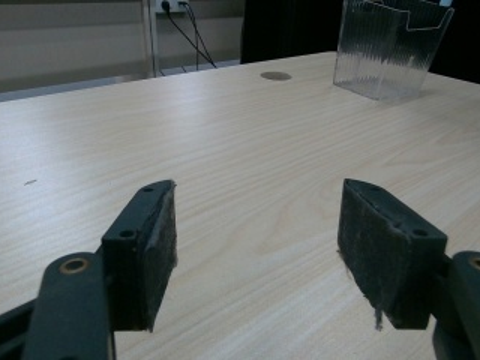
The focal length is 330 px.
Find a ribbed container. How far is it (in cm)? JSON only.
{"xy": [392, 29], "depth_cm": 37.1}
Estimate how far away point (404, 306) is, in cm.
7.2
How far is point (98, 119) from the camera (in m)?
0.337
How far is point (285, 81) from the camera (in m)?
0.474
